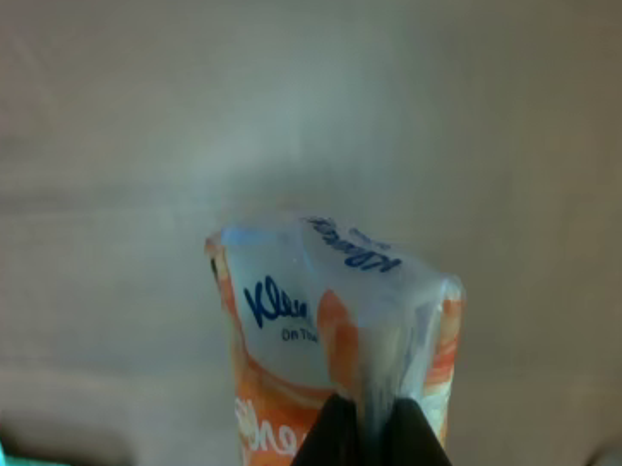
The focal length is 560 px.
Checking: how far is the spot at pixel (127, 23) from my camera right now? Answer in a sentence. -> The distance from the camera to the spot at pixel (127, 23) is 12 in.
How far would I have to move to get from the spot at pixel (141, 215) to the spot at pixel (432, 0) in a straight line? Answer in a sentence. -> Between the spot at pixel (141, 215) and the spot at pixel (432, 0), the distance is 8 in.
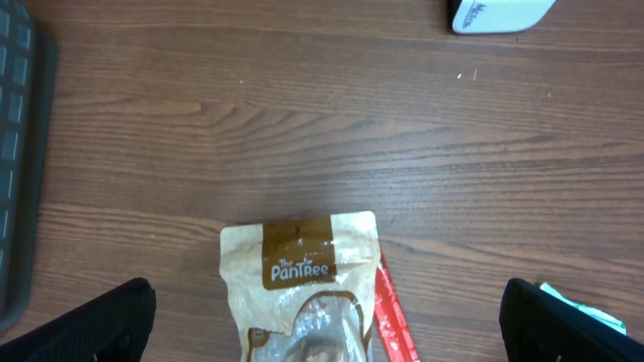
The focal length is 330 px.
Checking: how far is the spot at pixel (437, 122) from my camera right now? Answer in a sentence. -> The distance from the camera to the spot at pixel (437, 122) is 14 in.
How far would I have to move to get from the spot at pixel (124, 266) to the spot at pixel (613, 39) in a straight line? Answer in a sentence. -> Between the spot at pixel (124, 266) and the spot at pixel (613, 39), the distance is 22 in.
